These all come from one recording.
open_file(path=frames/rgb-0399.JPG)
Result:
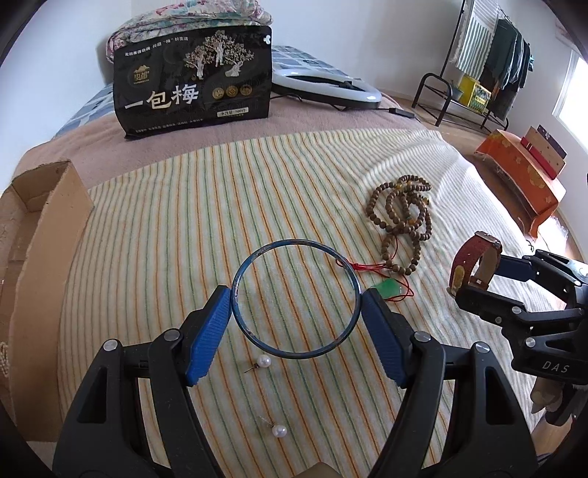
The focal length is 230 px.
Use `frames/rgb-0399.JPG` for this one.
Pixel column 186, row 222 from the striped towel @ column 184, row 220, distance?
0.3 centimeters

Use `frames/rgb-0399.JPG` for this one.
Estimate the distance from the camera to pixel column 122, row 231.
16.3 centimeters

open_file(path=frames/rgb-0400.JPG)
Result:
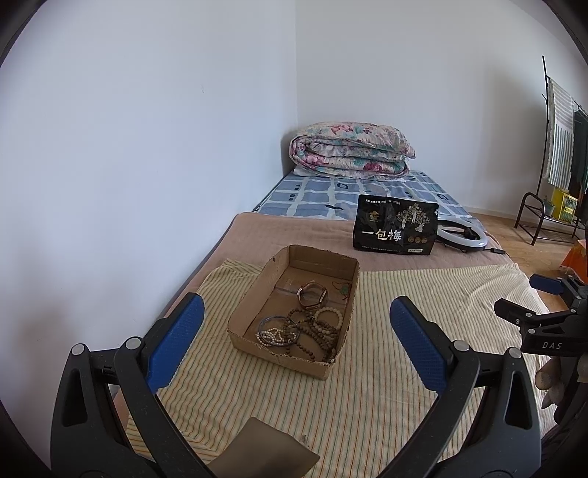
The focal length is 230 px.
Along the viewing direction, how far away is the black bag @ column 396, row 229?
56.5 centimeters

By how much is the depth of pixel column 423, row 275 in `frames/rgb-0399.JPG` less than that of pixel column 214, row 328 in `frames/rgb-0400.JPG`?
20.0 centimeters

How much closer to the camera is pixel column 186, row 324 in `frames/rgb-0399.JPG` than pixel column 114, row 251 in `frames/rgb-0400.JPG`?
21.3 centimeters

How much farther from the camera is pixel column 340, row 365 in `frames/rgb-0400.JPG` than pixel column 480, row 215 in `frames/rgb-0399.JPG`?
7.1 centimeters

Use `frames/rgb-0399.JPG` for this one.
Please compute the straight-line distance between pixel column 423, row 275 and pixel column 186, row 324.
18.3 centimeters

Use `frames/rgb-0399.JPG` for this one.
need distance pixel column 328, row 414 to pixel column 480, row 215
31.1 centimeters

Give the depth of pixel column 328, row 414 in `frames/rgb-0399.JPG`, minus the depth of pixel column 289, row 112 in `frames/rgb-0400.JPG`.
-124.1 centimeters

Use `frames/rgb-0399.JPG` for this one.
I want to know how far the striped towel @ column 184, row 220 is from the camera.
17.9 centimeters

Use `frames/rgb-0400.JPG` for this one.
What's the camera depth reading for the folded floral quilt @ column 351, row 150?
121.9 centimeters

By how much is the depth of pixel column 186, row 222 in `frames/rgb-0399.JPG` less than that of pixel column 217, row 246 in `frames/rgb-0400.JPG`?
47.0 centimeters

